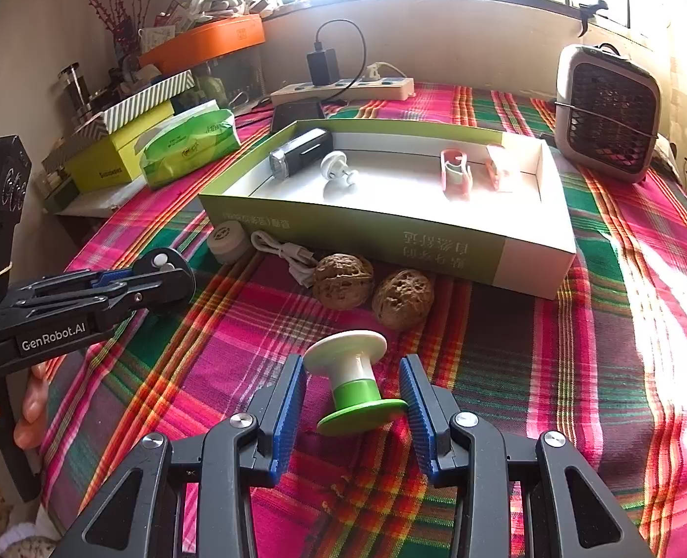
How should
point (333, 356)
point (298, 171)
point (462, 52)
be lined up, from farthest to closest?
point (462, 52), point (298, 171), point (333, 356)

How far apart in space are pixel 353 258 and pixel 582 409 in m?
0.14

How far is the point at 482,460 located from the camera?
0.193ft

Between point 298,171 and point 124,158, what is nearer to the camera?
point 298,171

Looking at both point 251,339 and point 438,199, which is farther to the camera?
point 438,199

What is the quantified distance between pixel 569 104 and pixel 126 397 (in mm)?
429

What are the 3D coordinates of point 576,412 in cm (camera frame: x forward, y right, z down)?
(9.7, 10.5, 5.9)

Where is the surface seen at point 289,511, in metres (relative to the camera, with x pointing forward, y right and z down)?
(0.094, -0.022, 0.092)

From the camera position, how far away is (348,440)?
0.369 ft

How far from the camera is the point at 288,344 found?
0.15m

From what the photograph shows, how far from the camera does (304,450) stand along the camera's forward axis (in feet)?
0.36

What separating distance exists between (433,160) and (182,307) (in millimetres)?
235

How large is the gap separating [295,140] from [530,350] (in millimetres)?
251

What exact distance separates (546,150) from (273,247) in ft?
0.71

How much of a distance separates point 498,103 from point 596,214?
30.9cm

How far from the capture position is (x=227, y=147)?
0.34 m

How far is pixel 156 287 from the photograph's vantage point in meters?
0.15

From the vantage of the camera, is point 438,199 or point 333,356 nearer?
point 333,356

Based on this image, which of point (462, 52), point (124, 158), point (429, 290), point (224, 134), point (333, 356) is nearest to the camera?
point (333, 356)

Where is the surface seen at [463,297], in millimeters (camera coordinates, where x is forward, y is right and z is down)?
(150, 63, 10)

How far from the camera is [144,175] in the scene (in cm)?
31.1

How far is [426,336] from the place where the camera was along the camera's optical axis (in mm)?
140

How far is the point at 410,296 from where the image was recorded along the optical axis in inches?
5.10
